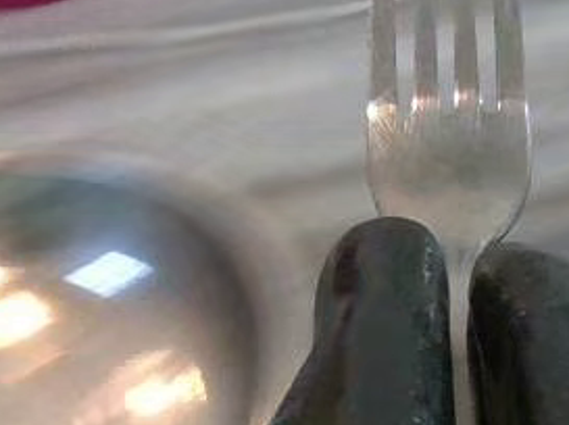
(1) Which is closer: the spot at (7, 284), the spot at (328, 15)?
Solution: the spot at (7, 284)
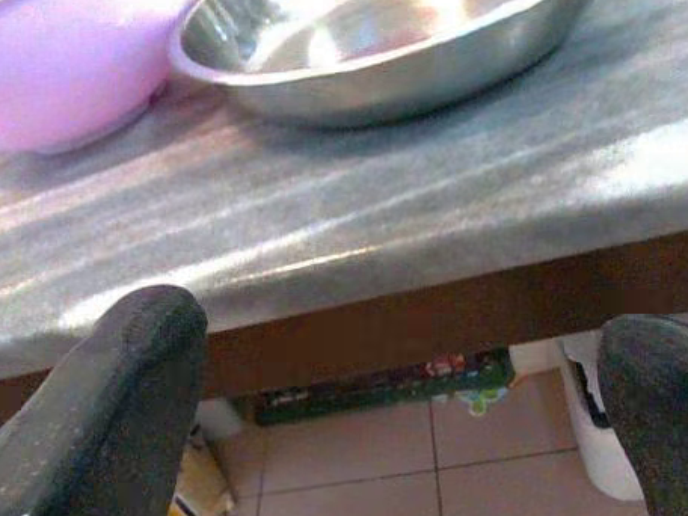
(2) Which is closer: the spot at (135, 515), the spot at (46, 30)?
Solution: the spot at (135, 515)
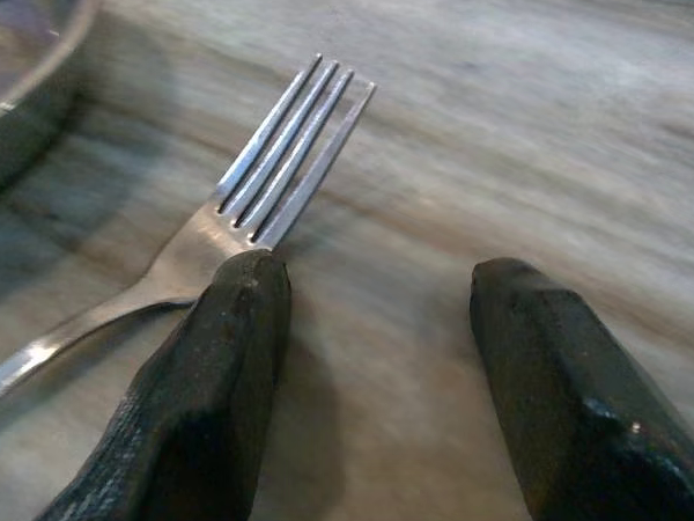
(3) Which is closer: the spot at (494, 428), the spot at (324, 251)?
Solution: the spot at (494, 428)
